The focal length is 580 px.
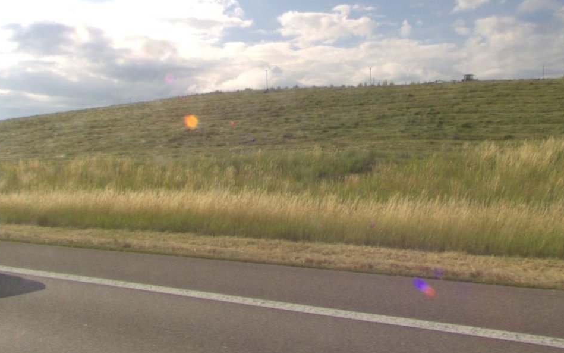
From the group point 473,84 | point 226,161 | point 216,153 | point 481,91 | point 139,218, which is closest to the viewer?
point 139,218

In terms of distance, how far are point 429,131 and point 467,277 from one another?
3338cm

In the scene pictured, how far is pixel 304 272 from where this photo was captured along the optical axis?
371 inches

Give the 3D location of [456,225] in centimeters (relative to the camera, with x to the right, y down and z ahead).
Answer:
(374, 102, 1244)

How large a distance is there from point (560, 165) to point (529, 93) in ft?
120

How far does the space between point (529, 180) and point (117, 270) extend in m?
16.2

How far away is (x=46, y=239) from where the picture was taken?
14.2 m

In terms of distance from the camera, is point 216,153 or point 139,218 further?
point 216,153

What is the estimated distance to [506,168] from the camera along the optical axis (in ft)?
84.7

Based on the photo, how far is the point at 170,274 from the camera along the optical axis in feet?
30.2

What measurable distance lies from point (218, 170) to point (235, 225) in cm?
1764

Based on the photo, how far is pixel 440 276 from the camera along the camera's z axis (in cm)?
885

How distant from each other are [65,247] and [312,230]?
5591 millimetres

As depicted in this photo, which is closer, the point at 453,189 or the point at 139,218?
the point at 139,218

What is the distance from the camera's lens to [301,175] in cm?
2993

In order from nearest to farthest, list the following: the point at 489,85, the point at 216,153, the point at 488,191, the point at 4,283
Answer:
the point at 4,283 < the point at 488,191 < the point at 216,153 < the point at 489,85

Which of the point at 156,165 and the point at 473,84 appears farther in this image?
the point at 473,84

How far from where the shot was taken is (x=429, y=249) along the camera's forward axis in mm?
12106

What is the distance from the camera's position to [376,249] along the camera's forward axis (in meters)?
12.2

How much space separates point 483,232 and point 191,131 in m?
47.5

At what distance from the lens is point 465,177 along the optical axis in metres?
23.6

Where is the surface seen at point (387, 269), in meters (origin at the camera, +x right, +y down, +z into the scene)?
(1.74, 1.46, 9.54)

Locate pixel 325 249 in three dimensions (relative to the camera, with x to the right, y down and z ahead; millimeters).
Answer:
(931, 1467, 12309)
